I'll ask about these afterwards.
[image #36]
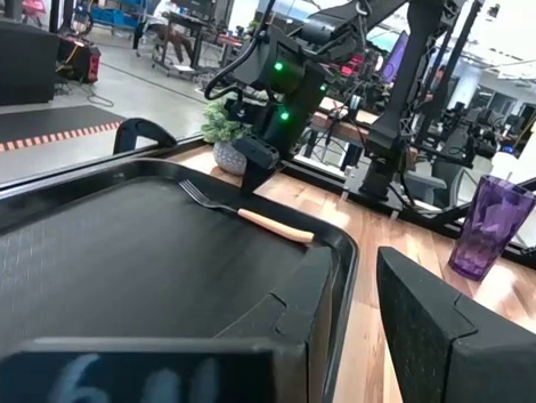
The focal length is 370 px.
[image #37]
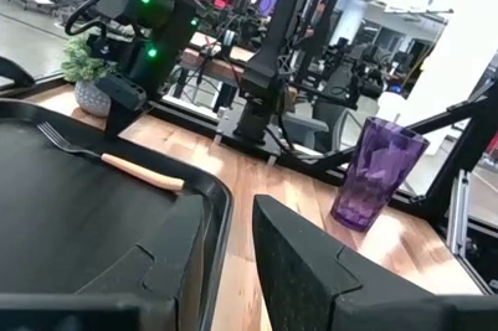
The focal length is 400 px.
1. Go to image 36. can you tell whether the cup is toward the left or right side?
Right
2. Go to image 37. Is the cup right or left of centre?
Right
